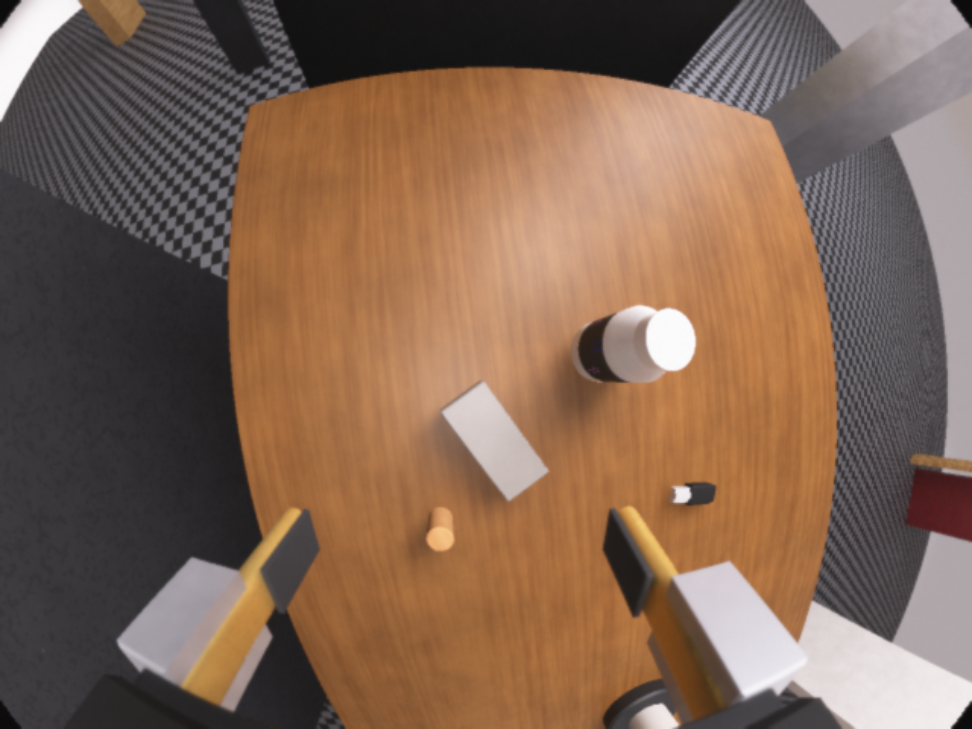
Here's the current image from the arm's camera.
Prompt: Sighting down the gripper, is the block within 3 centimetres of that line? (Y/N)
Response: Y

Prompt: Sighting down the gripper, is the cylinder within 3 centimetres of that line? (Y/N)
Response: N

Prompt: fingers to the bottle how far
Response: 12.4 centimetres

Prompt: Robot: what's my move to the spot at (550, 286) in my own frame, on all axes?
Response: 5.8 centimetres right / 8.7 centimetres up / 15.4 centimetres forward

